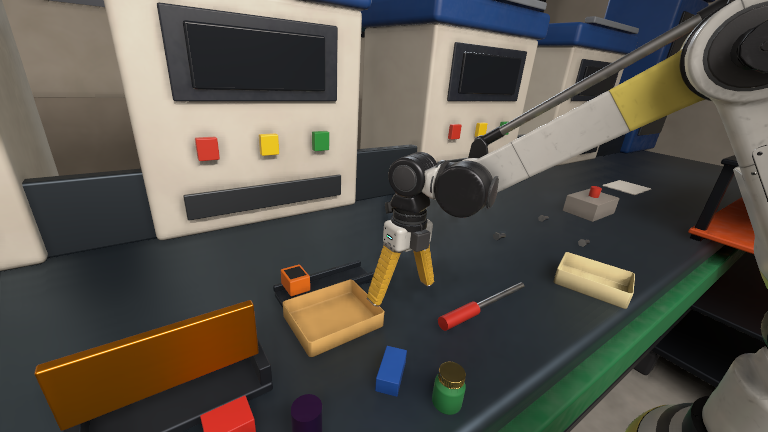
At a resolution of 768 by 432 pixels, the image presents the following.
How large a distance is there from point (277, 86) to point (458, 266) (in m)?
0.940

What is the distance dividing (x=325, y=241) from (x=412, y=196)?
83.0 centimetres

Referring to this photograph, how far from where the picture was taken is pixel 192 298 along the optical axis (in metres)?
1.003

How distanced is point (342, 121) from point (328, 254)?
61.0 cm

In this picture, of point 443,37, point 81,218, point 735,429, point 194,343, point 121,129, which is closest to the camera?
point 735,429

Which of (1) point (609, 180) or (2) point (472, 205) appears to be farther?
(1) point (609, 180)

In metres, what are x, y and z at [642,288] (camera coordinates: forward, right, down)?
(1.210, 0.903, 0.253)

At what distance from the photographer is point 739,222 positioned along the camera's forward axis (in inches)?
67.56

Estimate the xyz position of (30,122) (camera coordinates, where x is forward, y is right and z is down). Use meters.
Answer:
(1.266, -1.293, -0.342)

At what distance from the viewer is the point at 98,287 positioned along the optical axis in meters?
1.021

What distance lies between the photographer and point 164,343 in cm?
57.2

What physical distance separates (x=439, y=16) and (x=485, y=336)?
1.398 m

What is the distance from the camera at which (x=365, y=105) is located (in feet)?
7.293

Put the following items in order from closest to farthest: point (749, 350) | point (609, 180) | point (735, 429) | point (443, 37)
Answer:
point (735, 429) < point (443, 37) < point (749, 350) < point (609, 180)

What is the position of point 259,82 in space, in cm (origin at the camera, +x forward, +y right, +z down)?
(124.0, -44.6, -47.8)

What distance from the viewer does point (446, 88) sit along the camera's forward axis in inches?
70.82

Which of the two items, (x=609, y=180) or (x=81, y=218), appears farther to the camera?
(x=609, y=180)

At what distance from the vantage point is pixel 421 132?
6.031 feet

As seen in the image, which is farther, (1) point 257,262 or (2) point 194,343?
(1) point 257,262

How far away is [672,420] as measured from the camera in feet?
1.798

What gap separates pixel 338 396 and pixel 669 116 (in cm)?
527.2

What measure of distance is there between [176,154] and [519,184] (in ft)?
6.270

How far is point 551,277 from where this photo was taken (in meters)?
1.236
